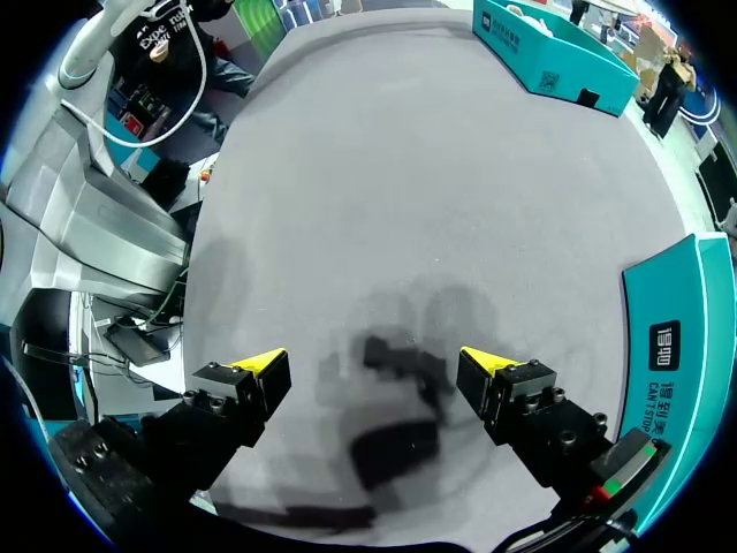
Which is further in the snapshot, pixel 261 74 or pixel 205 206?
pixel 261 74

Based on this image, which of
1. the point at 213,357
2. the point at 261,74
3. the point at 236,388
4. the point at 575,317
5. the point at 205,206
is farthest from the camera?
the point at 261,74

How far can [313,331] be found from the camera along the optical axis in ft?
0.805

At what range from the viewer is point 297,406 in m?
0.223

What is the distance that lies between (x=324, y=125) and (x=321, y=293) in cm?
26.5

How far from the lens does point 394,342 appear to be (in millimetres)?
230

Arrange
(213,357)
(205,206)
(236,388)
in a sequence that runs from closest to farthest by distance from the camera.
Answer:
(236,388), (213,357), (205,206)

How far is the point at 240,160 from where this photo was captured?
34.8 cm

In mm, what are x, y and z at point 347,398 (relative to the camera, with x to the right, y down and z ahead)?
(-27, 135, 220)

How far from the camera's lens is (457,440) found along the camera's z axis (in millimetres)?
189

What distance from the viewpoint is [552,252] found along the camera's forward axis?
22.7 centimetres

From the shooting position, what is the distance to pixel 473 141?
11.25 inches

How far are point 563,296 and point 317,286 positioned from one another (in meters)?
0.279

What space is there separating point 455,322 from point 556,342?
0.406 ft

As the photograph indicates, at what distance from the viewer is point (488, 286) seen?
231mm

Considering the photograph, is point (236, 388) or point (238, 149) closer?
point (236, 388)

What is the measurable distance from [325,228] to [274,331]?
0.132 metres

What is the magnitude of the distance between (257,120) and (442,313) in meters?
0.469

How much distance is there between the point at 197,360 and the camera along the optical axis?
0.256 meters

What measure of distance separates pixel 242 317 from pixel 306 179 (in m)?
0.198

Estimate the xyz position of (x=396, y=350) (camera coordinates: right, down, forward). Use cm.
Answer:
(2.3, 8.4, 22.7)

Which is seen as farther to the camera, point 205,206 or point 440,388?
point 205,206

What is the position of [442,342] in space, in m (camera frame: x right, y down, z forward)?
(0.067, 0.076, 0.223)
